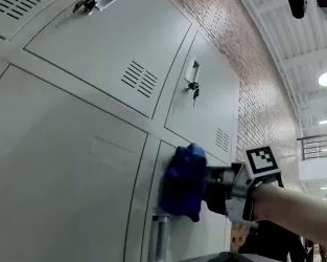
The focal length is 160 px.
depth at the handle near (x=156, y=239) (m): 0.254
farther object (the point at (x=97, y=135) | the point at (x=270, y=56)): point at (x=270, y=56)
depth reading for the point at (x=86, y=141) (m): 0.256
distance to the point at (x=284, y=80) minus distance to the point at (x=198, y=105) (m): 3.138
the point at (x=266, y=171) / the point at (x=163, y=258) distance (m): 0.261
